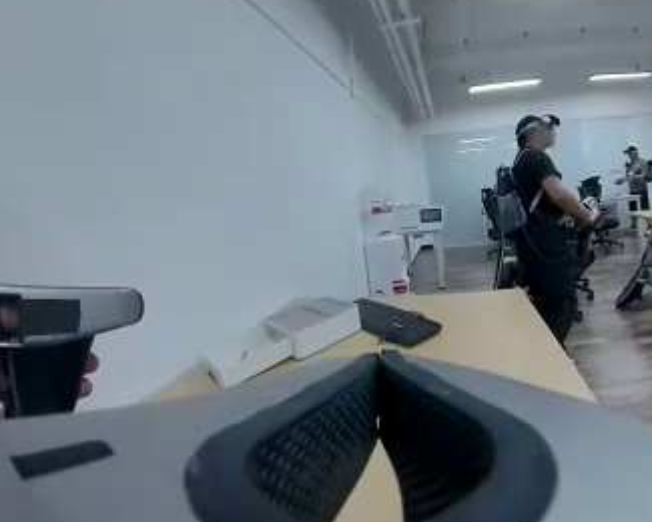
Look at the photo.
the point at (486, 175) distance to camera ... 15 ft.
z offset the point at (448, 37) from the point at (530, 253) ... 7 ft.
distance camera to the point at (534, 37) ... 10 ft.
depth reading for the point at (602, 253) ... 10 ft.
